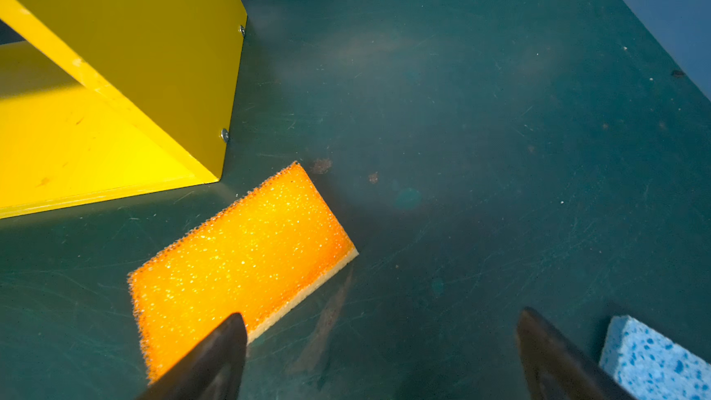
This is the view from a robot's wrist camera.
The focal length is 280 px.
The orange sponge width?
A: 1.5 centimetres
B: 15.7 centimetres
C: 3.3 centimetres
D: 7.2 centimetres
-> D
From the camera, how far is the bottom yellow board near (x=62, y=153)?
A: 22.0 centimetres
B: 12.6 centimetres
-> A
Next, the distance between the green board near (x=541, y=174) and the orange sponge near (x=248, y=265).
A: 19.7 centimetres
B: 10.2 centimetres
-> A
